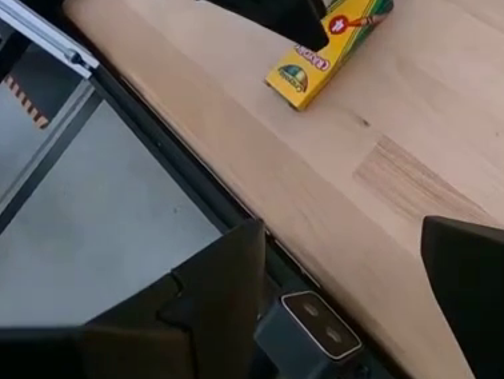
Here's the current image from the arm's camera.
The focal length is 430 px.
In the end effector frame, what up/down move lines me up with the yellow Crayola crayon box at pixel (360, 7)?
[A] 52mm down
[B] 52mm up
-> B
Say whether the arm needs to shift left or right to align with the yellow Crayola crayon box.
[A] right
[B] left
-> A
Give the along-axis distance from the fingertip plane to the yellow Crayola crayon box.
[A] 325mm
[B] 479mm
[C] 220mm
-> C
